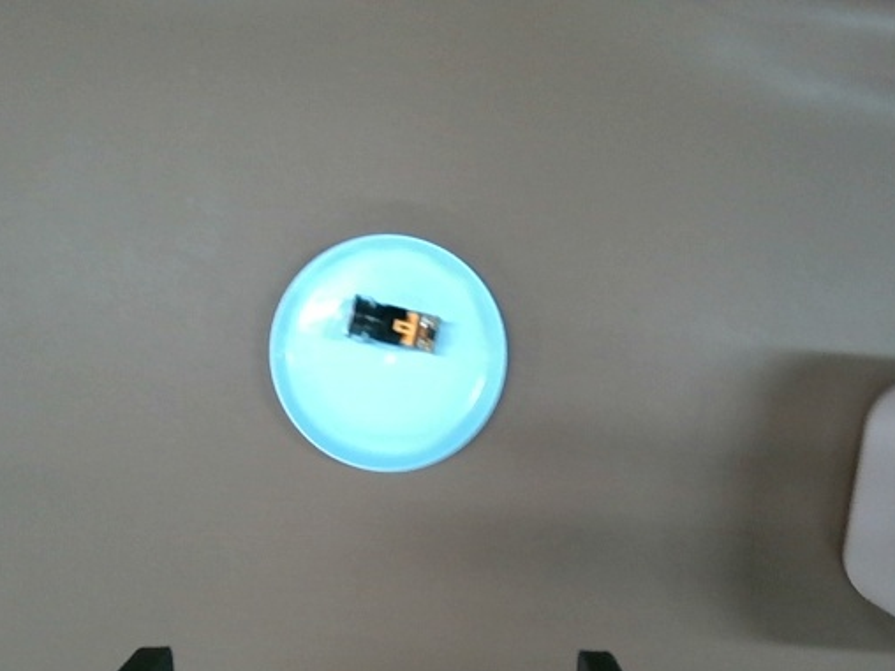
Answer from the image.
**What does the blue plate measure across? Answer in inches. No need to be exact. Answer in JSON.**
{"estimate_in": 7}

